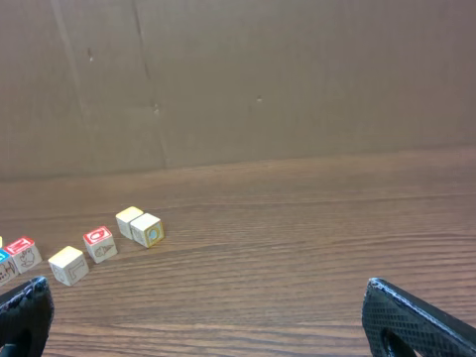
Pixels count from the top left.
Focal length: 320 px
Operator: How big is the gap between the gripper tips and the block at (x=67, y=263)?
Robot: The gap is 32.2 cm.
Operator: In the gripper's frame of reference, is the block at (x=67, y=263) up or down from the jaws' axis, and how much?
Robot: Shift 17.2 cm down.
